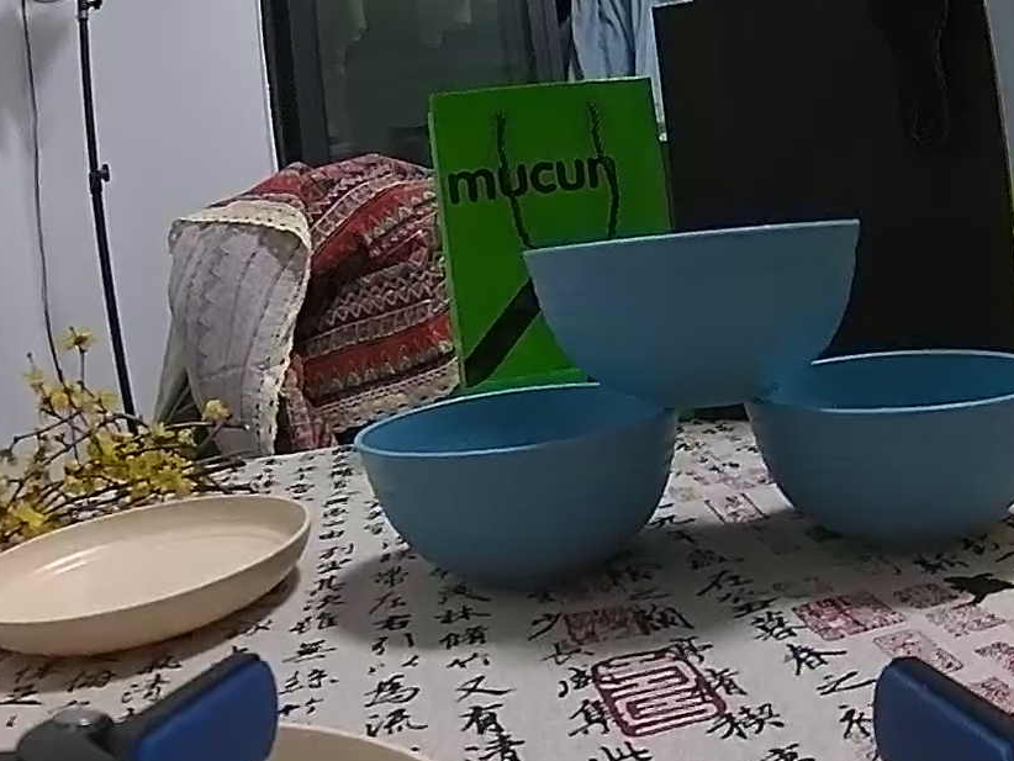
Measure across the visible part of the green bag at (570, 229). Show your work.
Actual span ~ 17.8 cm
Endpoints: (442, 244), (669, 218)
Apparent span = sqrt((669 - 442)**2 + (244 - 218)**2) = 228 px
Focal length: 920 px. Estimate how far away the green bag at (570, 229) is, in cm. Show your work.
Depth = focal length * actual span / apparent span = 920 * 17.8 / 228 = 71.8 cm
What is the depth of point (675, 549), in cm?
45.0
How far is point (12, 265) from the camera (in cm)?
177.1
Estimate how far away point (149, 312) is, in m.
1.940
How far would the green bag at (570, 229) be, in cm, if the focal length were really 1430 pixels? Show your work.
Depth = focal length * actual span / apparent span = 1430 * 17.8 / 228 = 111.6 cm
